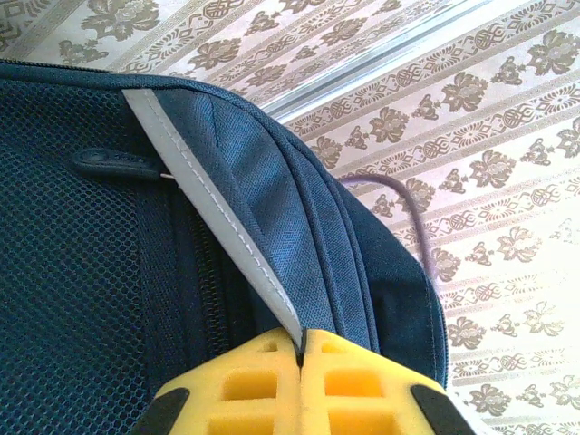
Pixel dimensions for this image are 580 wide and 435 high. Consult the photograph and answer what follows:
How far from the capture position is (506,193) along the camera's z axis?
60.8 cm

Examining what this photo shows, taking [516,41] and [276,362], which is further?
[516,41]

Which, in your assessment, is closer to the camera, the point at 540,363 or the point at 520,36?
the point at 520,36

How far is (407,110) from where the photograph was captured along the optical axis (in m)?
0.644

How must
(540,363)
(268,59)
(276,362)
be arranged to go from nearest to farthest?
(276,362) → (268,59) → (540,363)

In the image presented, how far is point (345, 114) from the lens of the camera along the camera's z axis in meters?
0.687

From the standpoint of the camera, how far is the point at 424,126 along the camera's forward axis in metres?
0.638

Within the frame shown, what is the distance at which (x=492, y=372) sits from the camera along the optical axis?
0.669 m

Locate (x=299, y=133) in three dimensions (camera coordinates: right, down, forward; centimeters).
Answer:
(1.3, -17.4, 72.9)

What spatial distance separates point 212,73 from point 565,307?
69.1 cm

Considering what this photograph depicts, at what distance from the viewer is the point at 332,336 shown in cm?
8.3

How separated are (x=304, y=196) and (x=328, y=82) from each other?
587 millimetres

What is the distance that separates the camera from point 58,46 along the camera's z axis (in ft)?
1.027

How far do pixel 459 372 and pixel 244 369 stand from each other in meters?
0.759

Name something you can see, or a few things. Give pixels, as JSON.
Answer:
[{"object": "dark mesh panel", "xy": [82, 300]}]

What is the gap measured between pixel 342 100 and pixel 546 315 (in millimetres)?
539

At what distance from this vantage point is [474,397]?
0.689m

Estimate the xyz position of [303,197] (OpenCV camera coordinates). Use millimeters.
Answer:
(4, -8, 133)
